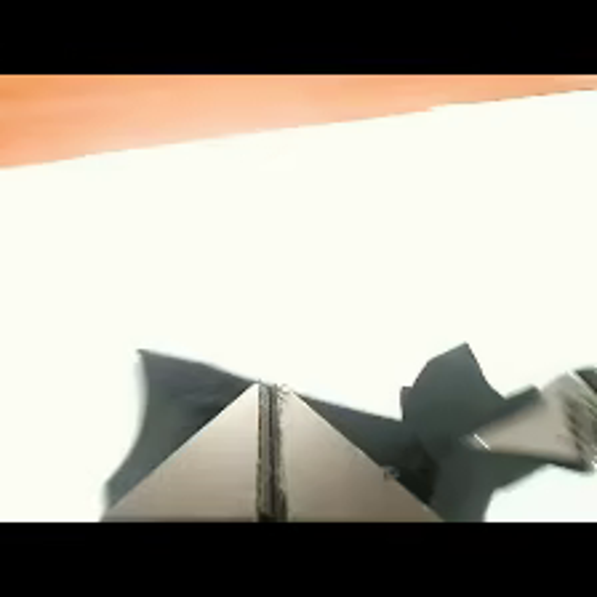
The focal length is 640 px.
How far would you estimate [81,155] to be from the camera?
657 mm

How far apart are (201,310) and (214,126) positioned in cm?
23.1

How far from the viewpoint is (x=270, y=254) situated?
0.69 meters

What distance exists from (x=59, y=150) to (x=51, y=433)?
28.7 centimetres

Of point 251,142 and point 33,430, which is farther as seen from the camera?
point 251,142

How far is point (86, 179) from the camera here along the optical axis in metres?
0.65

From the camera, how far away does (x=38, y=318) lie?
0.57m

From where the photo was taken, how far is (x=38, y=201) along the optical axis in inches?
24.42

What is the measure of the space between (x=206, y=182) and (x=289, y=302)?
0.534ft

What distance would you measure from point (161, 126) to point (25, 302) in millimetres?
252

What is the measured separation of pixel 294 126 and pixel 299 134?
1.1cm

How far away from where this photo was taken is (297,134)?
2.548 feet

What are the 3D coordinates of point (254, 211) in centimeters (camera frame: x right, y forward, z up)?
(-2.6, 70.7, 10.7)

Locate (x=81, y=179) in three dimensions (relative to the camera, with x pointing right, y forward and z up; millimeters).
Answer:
(-199, 647, 131)

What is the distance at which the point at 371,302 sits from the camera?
27.89 inches

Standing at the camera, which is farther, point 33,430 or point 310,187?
point 310,187

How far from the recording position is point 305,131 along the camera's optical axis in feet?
2.57

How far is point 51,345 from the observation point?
0.57 meters

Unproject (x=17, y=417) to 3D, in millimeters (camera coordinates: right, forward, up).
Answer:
(-218, 536, -91)

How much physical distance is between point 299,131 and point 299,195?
96mm
